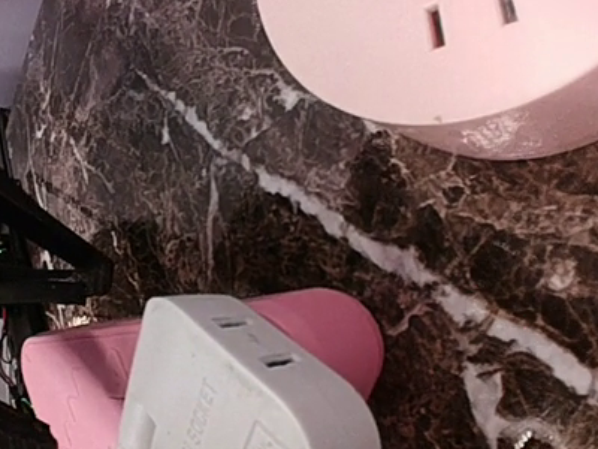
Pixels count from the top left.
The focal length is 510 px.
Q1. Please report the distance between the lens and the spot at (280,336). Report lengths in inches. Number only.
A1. 3

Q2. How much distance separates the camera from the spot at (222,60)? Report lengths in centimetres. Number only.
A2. 17

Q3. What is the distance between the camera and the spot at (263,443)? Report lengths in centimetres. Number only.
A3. 7

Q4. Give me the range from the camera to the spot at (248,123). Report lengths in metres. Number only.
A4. 0.16

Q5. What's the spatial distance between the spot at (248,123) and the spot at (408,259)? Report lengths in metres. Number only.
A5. 0.07

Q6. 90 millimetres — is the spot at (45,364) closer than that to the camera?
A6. no

